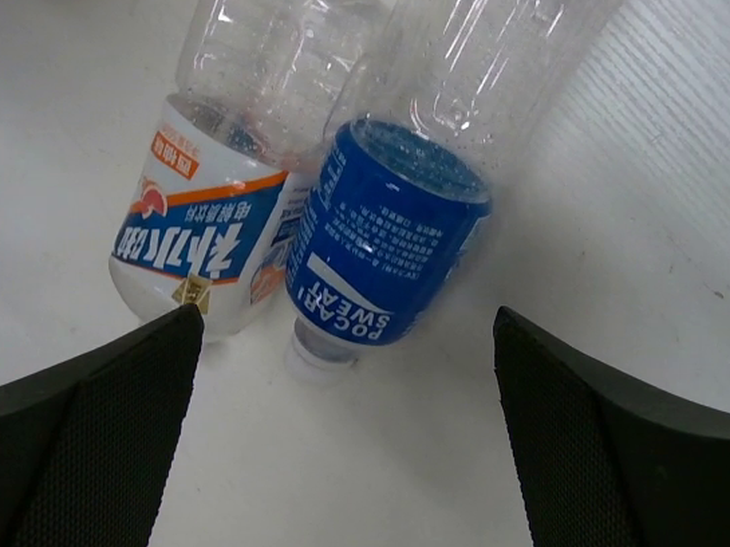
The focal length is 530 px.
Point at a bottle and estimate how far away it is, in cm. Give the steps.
Position in the image: (500, 10)
Edges: (354, 72), (508, 168)
Span in pixels = √((508 − 354)² + (168 − 72)²) = 181 px
Real span ≈ 7.5 cm
Depth = focal length × real span / span in pixels = 530 × 7.5 / 181 = 22.0 cm
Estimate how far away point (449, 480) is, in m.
0.26
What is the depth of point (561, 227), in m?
0.21
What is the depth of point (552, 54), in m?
0.20
